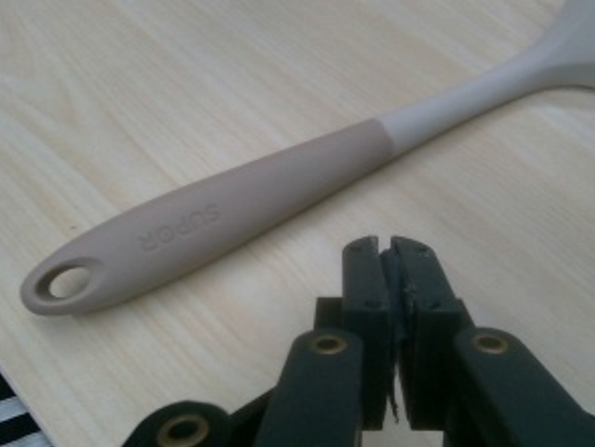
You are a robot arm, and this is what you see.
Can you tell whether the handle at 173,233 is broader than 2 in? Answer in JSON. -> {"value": false}
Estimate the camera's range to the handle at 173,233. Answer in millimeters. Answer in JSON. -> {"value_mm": 129}
